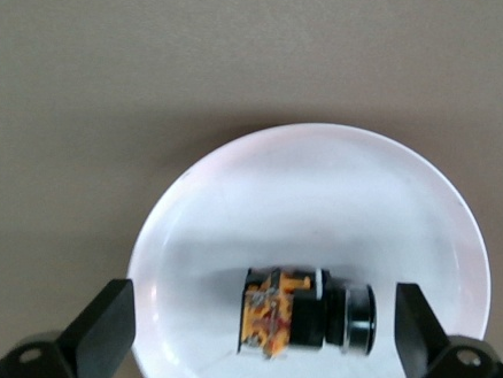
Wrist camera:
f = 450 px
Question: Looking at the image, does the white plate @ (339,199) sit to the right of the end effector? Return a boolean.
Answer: True

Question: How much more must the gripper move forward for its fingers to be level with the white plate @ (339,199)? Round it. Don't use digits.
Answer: Eight centimetres.

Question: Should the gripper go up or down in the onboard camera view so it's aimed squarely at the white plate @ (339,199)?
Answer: Up.

